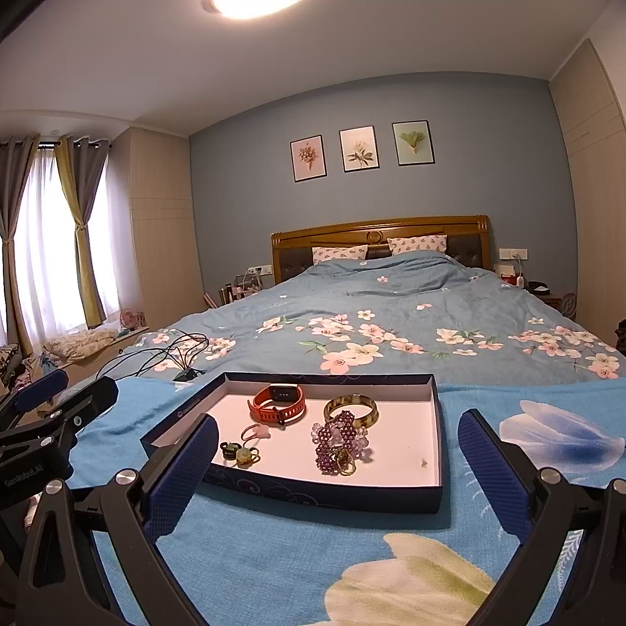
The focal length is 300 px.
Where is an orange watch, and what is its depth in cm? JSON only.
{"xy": [280, 392], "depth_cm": 37.4}
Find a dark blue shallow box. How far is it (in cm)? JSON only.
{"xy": [400, 479], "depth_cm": 22.8}
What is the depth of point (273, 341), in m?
0.744
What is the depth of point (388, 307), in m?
1.097
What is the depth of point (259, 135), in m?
2.241
